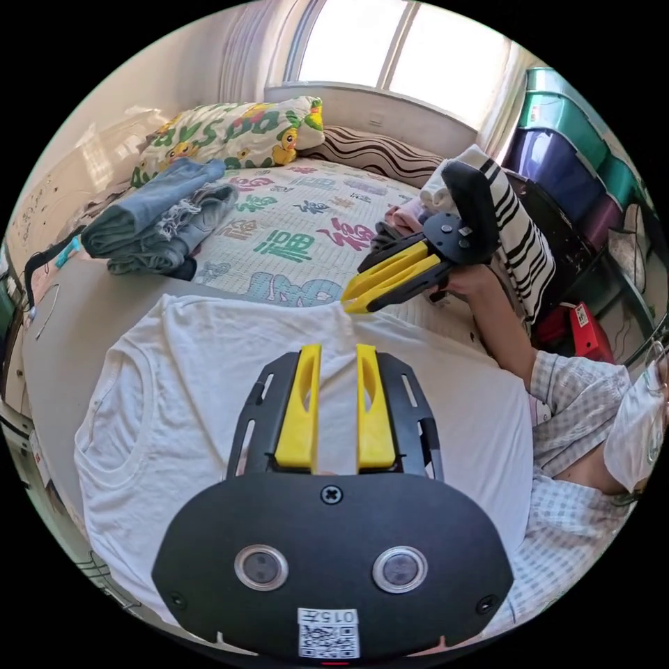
measured depth of point (362,198):
53.4 cm
measured depth of point (240,254):
31.9 cm
depth order point (258,485) vs point (189,324) - farther:
Point (189,324)
point (205,250) depth (from camera):
31.4 cm
estimated depth of point (302,211):
42.4 cm
depth to point (364,251):
37.5 cm
3D distance between point (302,211) and point (205,250):
25.1 cm
